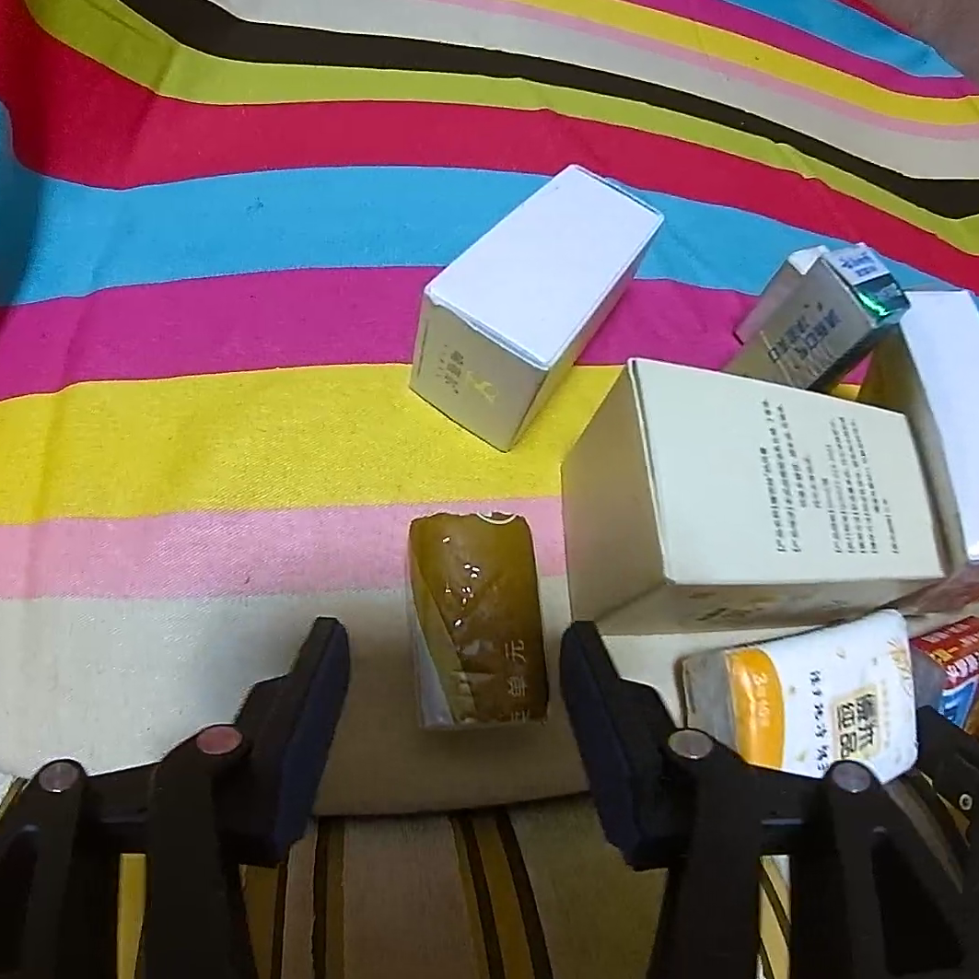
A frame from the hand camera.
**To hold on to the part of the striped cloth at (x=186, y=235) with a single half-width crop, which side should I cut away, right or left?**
right

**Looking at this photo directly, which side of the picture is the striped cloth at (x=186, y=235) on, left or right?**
left

